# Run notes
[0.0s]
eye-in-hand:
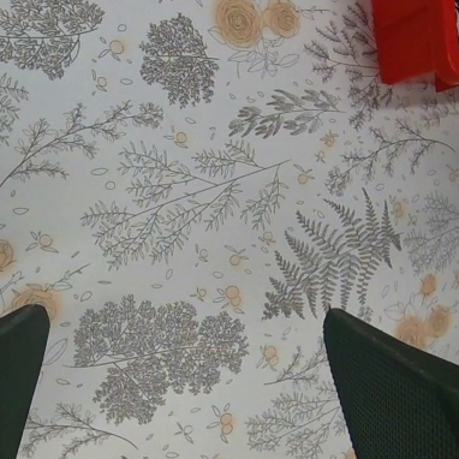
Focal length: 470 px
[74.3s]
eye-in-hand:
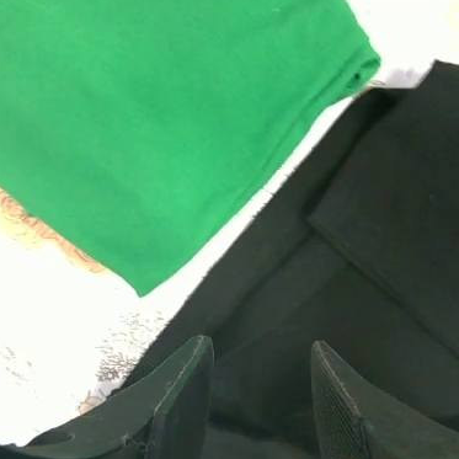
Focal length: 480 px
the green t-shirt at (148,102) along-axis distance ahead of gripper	13.7 cm
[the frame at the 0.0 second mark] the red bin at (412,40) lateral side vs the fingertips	right
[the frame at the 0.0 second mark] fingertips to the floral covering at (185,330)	19.0 cm
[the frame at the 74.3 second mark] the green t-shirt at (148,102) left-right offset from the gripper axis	5.5 cm left
